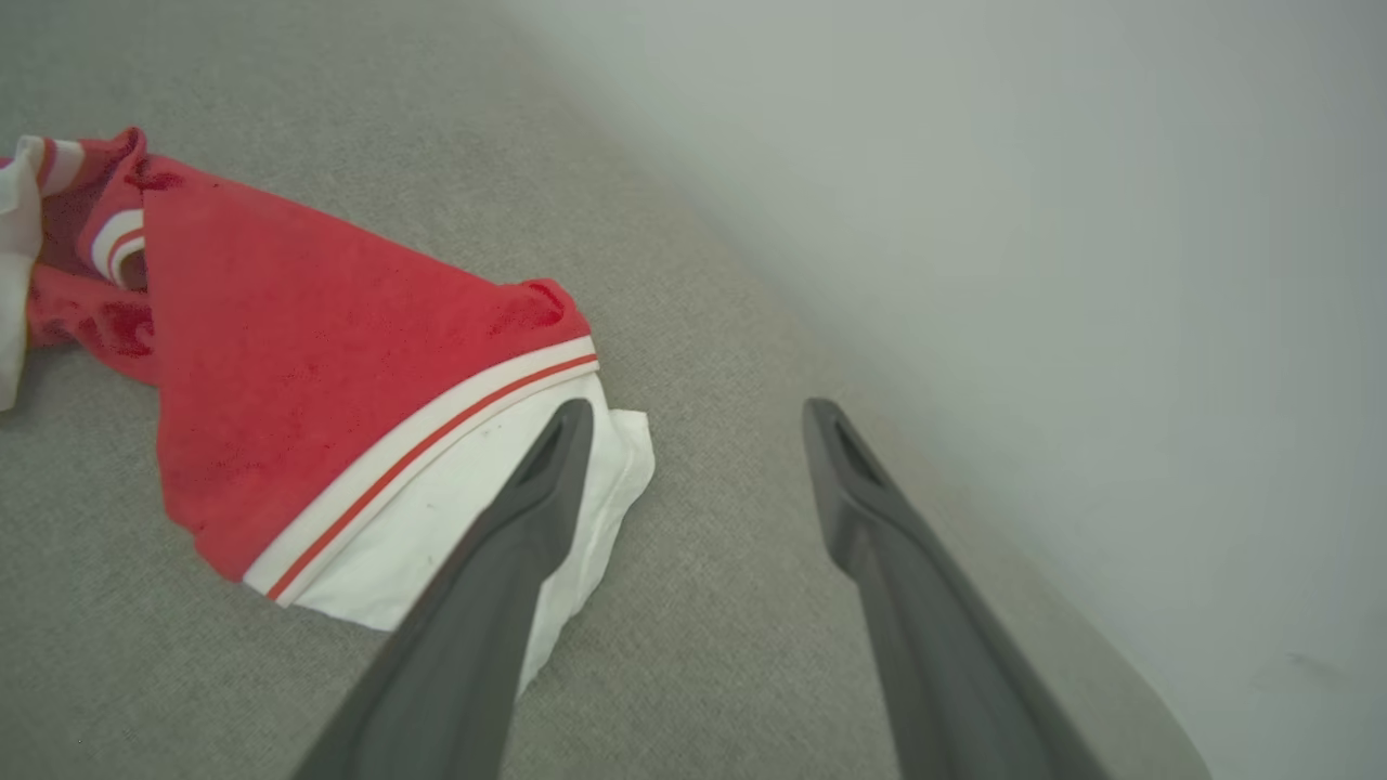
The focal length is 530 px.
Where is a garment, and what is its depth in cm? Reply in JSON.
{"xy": [359, 372], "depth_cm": 20.0}
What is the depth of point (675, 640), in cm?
24.0
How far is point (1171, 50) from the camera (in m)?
0.301
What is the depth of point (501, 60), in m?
0.417
